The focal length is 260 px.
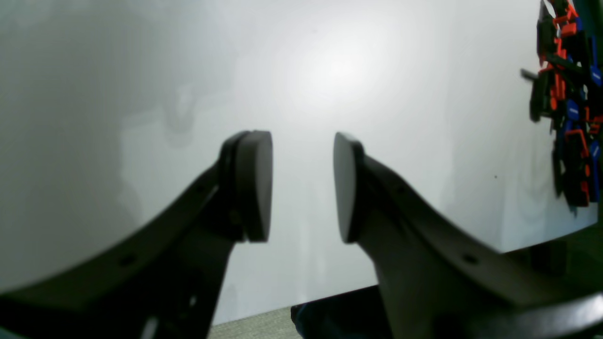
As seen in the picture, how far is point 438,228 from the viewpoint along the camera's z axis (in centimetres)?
6.5

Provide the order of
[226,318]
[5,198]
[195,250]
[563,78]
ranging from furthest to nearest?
[563,78] → [226,318] → [5,198] → [195,250]

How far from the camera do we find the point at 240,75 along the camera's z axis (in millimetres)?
218

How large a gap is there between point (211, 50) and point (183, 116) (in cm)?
5.9

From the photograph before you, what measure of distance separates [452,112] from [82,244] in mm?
424

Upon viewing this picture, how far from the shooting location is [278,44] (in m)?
0.236

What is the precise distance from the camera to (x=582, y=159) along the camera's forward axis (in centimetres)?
45.9

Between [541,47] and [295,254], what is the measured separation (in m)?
0.603

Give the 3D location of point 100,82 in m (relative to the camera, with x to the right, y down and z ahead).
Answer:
(-0.136, -0.059, 0.172)

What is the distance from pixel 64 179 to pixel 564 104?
701 mm

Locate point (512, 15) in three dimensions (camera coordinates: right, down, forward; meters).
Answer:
(0.378, -0.277, 0.458)

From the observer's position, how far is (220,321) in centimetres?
20.8

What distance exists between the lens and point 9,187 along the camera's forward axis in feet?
0.490

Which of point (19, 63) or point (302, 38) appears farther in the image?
point (302, 38)

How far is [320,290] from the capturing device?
25.3 cm

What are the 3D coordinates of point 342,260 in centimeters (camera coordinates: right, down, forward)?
(4.1, 9.4, 26.7)

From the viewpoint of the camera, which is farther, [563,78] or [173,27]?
[563,78]

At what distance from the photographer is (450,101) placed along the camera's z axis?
36.2 cm

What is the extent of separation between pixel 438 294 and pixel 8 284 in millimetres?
227

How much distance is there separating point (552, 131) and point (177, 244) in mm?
711

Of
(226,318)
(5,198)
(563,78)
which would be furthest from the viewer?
(563,78)

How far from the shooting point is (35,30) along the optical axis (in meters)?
0.156

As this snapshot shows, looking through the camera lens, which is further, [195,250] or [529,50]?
[529,50]
